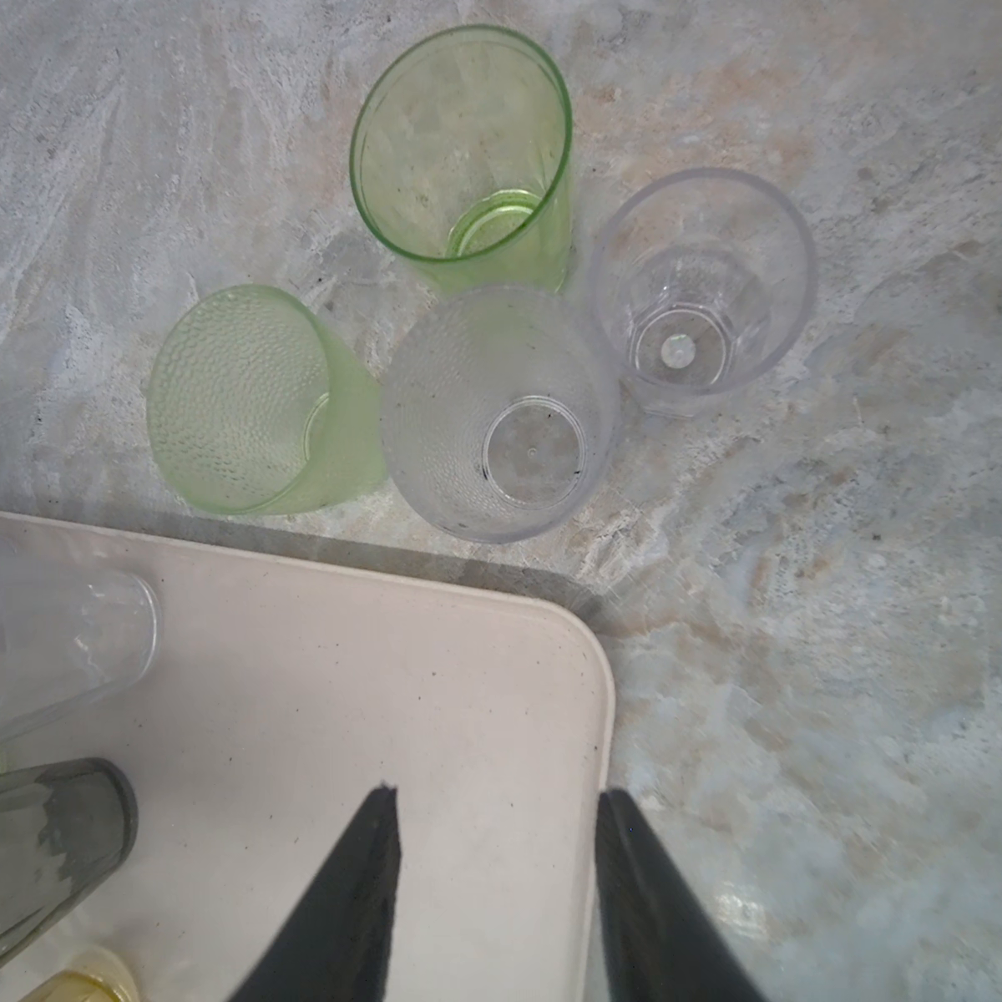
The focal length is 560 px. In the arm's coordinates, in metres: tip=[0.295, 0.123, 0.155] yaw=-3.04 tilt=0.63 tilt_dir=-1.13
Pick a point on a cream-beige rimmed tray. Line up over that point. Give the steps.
Cream-beige rimmed tray: at (326, 683)
Where the gripper would land: (574, 673)
Offset right in the image: about -0.113 m
Offset up in the image: about -0.008 m
Image right, in the arm's axes = (cos(yaw), sin(yaw)) = (cos(-3.04), sin(-3.04)) = (-0.995, -0.101)
Image up, in the arm's axes = (-sin(yaw), cos(yaw)) = (0.101, -0.995)
Move = offset right * image right + offset up * image up = -0.113 * (-0.995, -0.101) + (-0.008) * (0.101, -0.995) = (0.112, 0.019) m
Target = tip + move = (0.295, 0.123) + (0.112, 0.019) = (0.407, 0.142) m
Distance to move = sqrt(0.112^2 + 0.019^2) = 0.114 m
Lined up before moving (within 0.02 m)? 0.114 >= 0.02, so no
